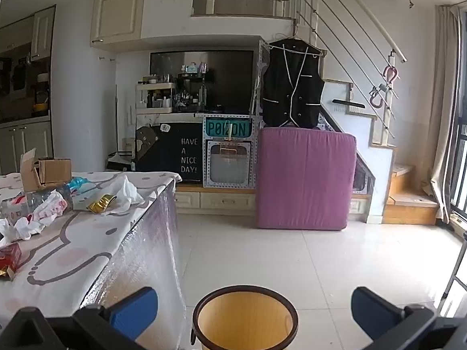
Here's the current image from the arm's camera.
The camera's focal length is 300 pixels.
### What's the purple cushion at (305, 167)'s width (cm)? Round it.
roughly 72cm

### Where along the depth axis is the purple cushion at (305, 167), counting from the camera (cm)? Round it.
roughly 214cm

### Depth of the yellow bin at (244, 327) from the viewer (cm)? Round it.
roughly 82cm

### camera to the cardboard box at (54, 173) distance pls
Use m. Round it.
roughly 0.51m

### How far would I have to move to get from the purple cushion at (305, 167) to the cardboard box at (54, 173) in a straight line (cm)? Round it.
roughly 182cm

